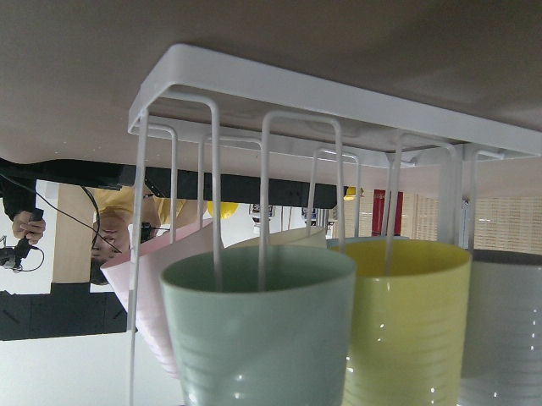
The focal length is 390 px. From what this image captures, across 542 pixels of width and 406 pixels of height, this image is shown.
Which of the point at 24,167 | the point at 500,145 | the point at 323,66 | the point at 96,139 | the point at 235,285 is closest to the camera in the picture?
the point at 323,66

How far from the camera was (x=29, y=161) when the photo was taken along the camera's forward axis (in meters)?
0.525

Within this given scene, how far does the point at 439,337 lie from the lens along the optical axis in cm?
16.7

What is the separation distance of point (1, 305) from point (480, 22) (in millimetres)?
1250

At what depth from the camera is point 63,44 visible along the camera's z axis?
5.80 inches

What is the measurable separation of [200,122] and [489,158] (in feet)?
0.654

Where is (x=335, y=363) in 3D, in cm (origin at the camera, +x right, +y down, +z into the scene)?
(2.2, 5.5, 13.7)

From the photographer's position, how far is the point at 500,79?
15.6cm

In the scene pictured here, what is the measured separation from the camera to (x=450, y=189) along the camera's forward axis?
282 mm

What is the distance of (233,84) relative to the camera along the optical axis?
0.483 feet

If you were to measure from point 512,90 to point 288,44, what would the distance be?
0.339 ft

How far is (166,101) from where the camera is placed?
224 mm

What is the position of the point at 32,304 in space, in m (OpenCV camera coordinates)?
(-0.649, 0.271, 1.068)

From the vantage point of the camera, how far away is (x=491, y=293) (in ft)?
0.638

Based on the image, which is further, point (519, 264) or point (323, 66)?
point (519, 264)

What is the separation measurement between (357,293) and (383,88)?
91 mm

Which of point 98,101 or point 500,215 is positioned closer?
point 98,101

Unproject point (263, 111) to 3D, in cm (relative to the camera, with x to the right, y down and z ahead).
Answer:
(-0.4, -5.5, 23.0)

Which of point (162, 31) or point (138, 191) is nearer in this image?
point (162, 31)

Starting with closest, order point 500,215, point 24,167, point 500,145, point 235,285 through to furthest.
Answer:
point 235,285
point 500,145
point 24,167
point 500,215

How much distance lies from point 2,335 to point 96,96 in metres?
1.097

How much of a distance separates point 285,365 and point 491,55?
0.125m

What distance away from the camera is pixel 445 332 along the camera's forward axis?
6.59 inches
